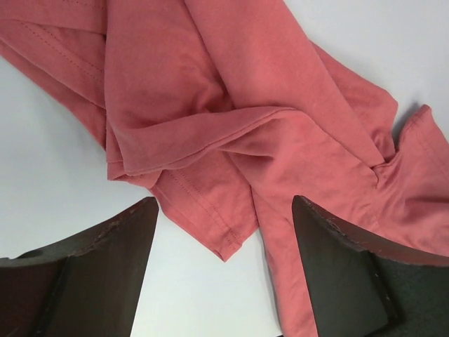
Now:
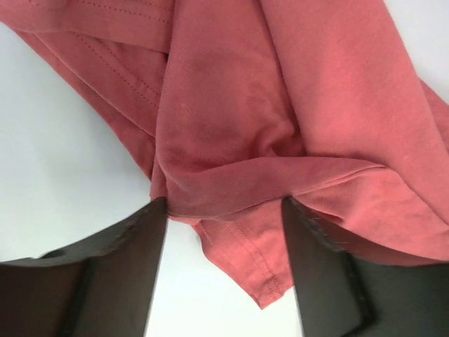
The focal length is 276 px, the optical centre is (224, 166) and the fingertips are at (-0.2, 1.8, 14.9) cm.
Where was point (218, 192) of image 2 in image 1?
[165, 142]
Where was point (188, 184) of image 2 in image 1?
[138, 138]
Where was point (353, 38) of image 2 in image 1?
[252, 9]
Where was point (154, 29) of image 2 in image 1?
[91, 14]
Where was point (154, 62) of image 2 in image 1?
[95, 43]
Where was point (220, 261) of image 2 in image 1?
[180, 219]
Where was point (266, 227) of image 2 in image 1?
[215, 182]
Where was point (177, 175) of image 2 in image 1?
[128, 132]
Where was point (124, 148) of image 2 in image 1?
[77, 120]
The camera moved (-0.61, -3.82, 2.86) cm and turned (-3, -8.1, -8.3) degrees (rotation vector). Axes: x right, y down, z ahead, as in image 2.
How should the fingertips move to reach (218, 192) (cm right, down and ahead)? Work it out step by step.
In image 1: (165, 142)
Lens distortion: small
Corrected for the turn = (165, 142) rotated by (3, 8.1, 8.3) degrees = (210, 123)
Parallax in y = 123 - 192 = -69 px
Pixels from centre = 123 - 166 = -43 px
Depth = (focal length * move down - pixels from centre * move ahead) / parallax = (276 * (-3.82) - (-43) * 2.86) / (-69) = (-1054.32 - (-122.98)) / (-69) = -931.34 / (-69) = 13.5 cm
Right of the camera = (x - centre x) * depth / focal length = (218 - 224) * 13.5 / 276 = -0.3 cm
Down from the camera = (y - centre y) * depth / focal length = (192 - 166) * 13.5 / 276 = 1.3 cm
Offset = (right, down, depth) - fingertips = (-0.3, 1.3, 13.5) - (-0.2, 1.8, 14.9) = (-0.1, -0.5, -1.4) cm
Between the fingers? maybe
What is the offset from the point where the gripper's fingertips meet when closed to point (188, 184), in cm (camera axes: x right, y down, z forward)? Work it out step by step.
In image 1: (138, 138)
Lens distortion: small
Corrected for the turn = (138, 138) rotated by (3, 8.1, 8.3) degrees = (184, 115)
Parallax in y = 115 - 184 = -69 px
Pixels from centre = 115 - 166 = -51 px
Depth = (focal length * move down - pixels from centre * move ahead) / parallax = (276 * (-3.82) - (-51) * 2.86) / (-69) = (-1054.32 - (-145.86)) / (-69) = -908.46 / (-69) = 13.2 cm
Right of the camera = (x - centre x) * depth / focal length = (188 - 224) * 13.2 / 276 = -1.7 cm
Down from the camera = (y - centre y) * depth / focal length = (184 - 166) * 13.2 / 276 = 0.9 cm
Offset = (right, down, depth) - fingertips = (-1.7, 0.9, 13.2) - (-0.2, 1.8, 14.9) = (-1.5, -0.9, -1.7) cm
Between the fingers? no
